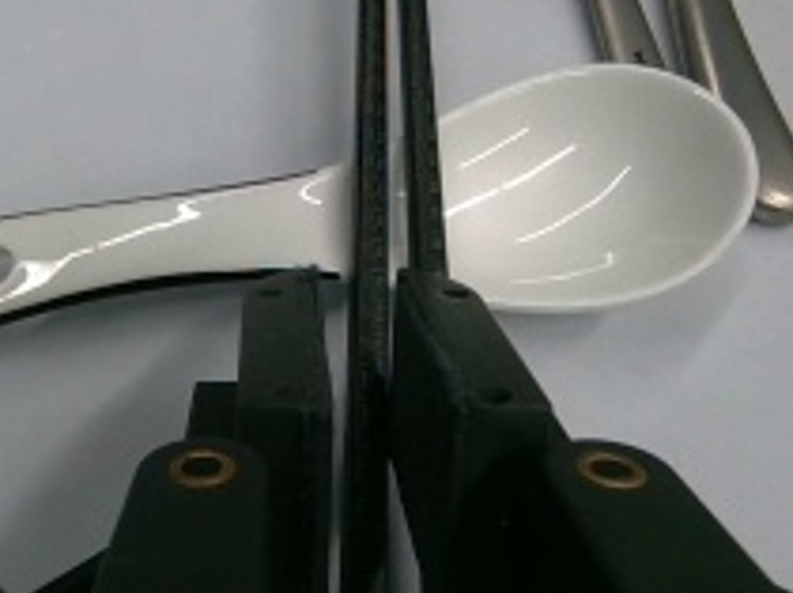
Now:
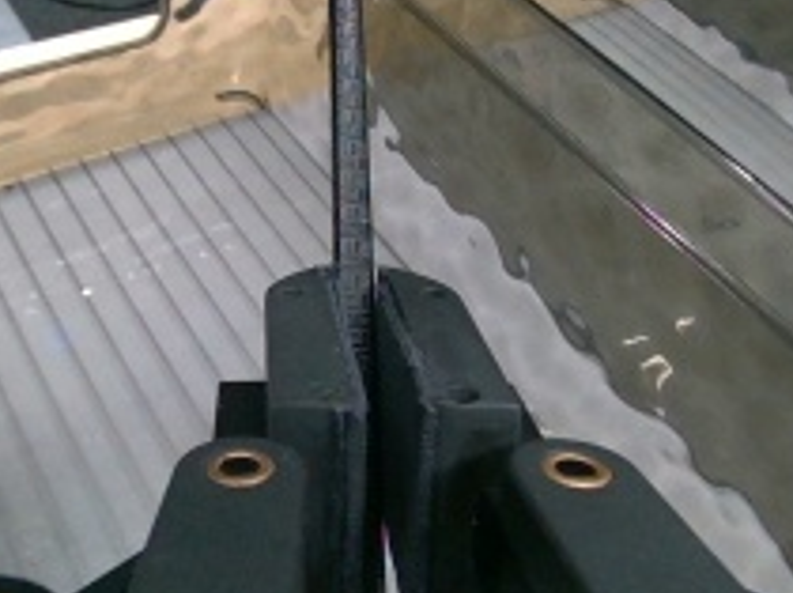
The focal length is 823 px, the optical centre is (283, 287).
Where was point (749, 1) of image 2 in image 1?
out of view
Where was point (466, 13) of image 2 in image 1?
out of view
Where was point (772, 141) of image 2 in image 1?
out of view
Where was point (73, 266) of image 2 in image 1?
out of view
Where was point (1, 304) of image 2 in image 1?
out of view
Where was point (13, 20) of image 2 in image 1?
out of view
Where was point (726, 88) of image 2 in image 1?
out of view
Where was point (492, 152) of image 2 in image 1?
out of view
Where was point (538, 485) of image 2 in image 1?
on the gripper
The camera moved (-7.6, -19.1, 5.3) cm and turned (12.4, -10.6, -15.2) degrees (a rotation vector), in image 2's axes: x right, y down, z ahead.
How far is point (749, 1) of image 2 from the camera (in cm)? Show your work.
In image 1: out of view, so can't triangulate
Depth by eye ≈ 31.8 cm
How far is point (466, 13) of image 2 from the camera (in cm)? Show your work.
In image 1: out of view, so can't triangulate
Depth by eye ≈ 23.0 cm
